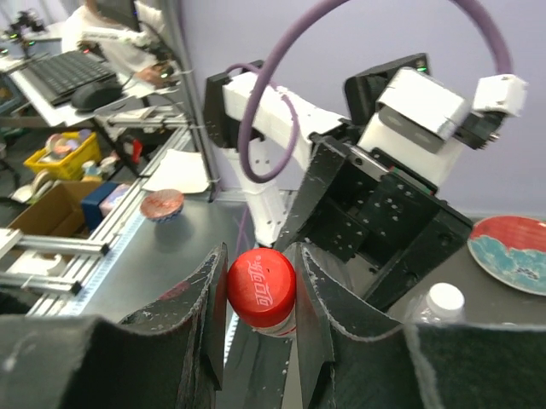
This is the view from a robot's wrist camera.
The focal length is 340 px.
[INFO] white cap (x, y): x=444, y=300
